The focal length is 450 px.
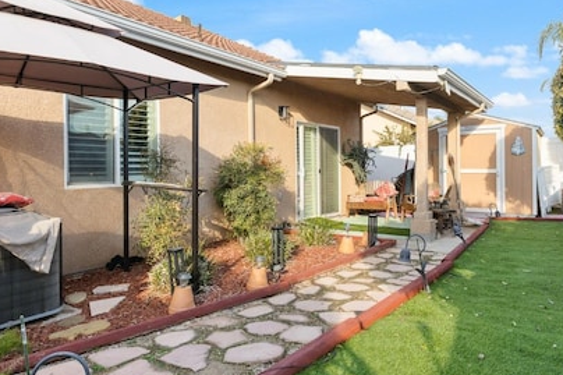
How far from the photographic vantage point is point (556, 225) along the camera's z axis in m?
11.2

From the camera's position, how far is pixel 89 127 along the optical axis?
20.1ft

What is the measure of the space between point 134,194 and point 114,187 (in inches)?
12.5

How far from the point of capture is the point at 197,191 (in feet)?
15.4

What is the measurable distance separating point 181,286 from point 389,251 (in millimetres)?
4175

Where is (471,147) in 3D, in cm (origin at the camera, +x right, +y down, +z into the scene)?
(615, -131, 1454)

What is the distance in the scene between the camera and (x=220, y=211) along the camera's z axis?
25.5 ft

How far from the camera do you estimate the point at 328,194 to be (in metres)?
10.9

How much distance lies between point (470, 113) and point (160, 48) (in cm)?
857

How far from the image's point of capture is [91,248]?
5984 mm

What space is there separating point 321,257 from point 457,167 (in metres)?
6.68

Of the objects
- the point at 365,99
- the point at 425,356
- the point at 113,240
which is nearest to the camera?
the point at 425,356

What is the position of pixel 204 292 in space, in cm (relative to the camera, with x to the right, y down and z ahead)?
(-86, 116, 507)

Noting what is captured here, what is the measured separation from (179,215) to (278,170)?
94.1 inches

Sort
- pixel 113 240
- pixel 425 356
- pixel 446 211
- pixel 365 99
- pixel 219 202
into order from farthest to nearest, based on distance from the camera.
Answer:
pixel 365 99, pixel 446 211, pixel 219 202, pixel 113 240, pixel 425 356

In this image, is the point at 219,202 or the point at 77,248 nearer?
the point at 77,248

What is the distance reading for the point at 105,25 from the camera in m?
4.49

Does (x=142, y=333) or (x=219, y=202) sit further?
(x=219, y=202)

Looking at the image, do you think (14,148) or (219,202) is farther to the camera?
(219,202)

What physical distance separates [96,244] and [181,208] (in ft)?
4.30

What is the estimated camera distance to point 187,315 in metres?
4.34

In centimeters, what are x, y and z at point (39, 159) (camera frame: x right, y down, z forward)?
(-290, -34, 548)

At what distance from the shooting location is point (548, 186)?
16.4 m
